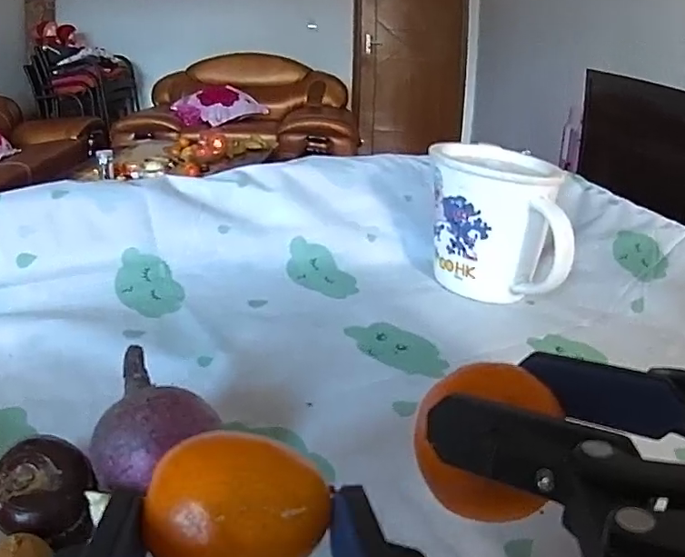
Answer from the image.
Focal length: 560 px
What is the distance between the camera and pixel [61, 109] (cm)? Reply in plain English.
Pixel [61, 109] is at a depth of 350.5 centimeters.
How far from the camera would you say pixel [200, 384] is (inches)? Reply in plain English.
Pixel [200, 384] sits 10.4 inches from the camera.
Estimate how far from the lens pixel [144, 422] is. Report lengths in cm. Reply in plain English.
Measured from the camera, pixel [144, 422] is 17.2 centimeters away.
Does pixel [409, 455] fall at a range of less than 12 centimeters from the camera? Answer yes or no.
no
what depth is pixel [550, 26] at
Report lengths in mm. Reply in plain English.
Relative to the camera, pixel [550, 26] sits at a depth of 2893 millimeters.
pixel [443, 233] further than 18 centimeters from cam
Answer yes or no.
yes
